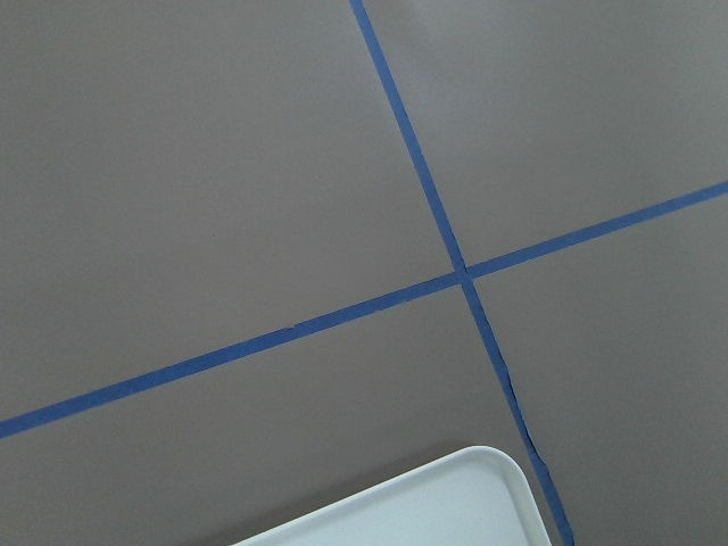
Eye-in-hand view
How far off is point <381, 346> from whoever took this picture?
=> Close to 15 in.
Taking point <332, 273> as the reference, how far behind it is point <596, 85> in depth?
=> About 3 in further away.
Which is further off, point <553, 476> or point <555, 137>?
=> Point <555, 137> is further away.
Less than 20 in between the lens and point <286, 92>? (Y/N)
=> Y
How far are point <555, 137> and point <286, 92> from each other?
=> Estimated: 9 in.
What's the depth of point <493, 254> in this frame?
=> 16 in or so.
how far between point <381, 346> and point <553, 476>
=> That's roughly 6 in.
